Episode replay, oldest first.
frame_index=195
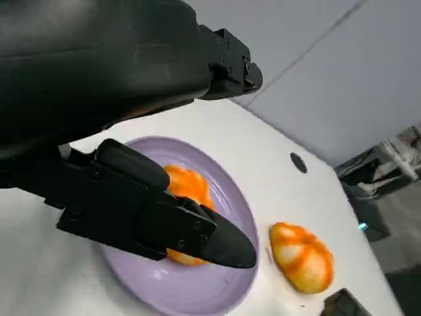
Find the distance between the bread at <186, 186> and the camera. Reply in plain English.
The distance between the lens and the bread at <186, 186> is 25.9 cm.
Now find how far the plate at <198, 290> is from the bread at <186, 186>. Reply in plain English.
The Euclidean distance from the bread at <186, 186> to the plate at <198, 290> measures 10.2 cm.
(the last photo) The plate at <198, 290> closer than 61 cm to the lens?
yes
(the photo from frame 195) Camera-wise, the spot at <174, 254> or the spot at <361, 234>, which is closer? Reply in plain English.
Of the spot at <361, 234> and the spot at <174, 254>, the one nearer the lens is the spot at <174, 254>.
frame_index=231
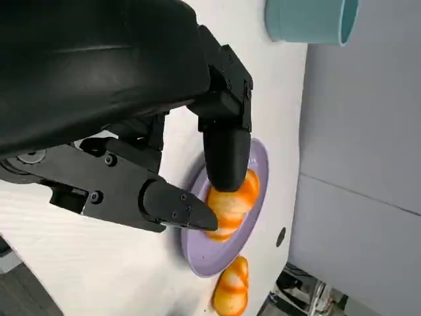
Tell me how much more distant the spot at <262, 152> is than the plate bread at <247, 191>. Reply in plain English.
From the camera, the spot at <262, 152> is more distant than the plate bread at <247, 191> by 6.3 cm.
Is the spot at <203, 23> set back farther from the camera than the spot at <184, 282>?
no
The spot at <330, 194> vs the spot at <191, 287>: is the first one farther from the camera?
yes
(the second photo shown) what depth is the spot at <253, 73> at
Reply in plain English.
The spot at <253, 73> is at a depth of 35.9 cm.
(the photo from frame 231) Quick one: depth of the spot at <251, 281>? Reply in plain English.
As far as I can tell, the spot at <251, 281> is 58.3 cm from the camera.
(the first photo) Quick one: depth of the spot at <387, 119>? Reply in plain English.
The depth of the spot at <387, 119> is 61.5 cm.
